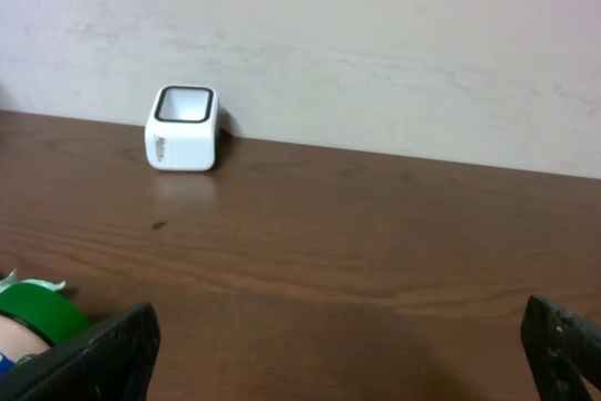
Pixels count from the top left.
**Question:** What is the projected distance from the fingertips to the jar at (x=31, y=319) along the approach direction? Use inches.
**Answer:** 3.4 in

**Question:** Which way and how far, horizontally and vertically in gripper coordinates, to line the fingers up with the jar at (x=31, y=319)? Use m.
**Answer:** left 0.174 m, then down 0.077 m

